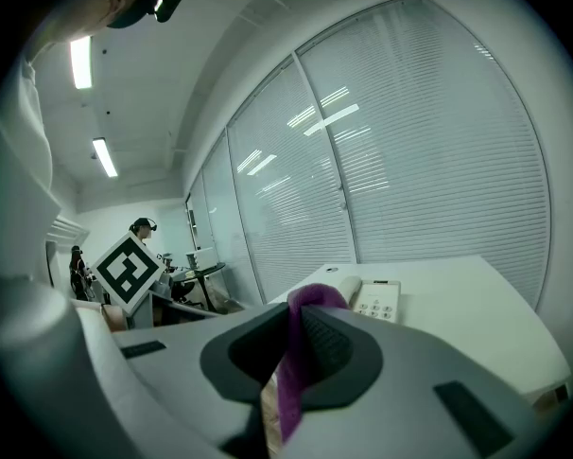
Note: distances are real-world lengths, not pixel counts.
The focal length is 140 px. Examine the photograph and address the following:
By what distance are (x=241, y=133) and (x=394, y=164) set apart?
1423mm

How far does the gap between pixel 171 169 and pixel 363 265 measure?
5325 mm

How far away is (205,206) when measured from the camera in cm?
237.5

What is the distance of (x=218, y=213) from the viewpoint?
1.964m

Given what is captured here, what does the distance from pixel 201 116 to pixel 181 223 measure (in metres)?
2.941

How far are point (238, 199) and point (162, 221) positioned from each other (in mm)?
3480

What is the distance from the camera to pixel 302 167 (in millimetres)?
881

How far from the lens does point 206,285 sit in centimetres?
352.2

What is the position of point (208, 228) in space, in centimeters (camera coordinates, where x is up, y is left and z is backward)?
(1.6, 142.1, -243.7)

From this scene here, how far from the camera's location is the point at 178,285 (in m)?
1.917

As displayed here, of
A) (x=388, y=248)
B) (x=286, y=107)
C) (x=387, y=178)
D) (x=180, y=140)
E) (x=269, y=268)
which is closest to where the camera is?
(x=387, y=178)

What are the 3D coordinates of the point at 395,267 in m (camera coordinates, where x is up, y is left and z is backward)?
(-0.177, -0.503, -0.548)

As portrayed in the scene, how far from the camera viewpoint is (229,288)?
7.504 feet

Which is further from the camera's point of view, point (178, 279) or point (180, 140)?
point (180, 140)

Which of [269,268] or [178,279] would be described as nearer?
[269,268]

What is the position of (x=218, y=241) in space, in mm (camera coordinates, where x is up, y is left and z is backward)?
(-196, 1076, -2162)

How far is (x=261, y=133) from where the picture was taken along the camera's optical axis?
109.5 cm

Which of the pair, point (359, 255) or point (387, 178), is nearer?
point (387, 178)

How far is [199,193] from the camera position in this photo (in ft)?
8.547

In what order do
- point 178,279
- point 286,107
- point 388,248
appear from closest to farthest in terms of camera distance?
1. point 388,248
2. point 286,107
3. point 178,279

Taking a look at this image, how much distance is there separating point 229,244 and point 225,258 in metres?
0.359

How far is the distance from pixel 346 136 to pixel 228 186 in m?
1.422

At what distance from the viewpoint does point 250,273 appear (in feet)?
5.321
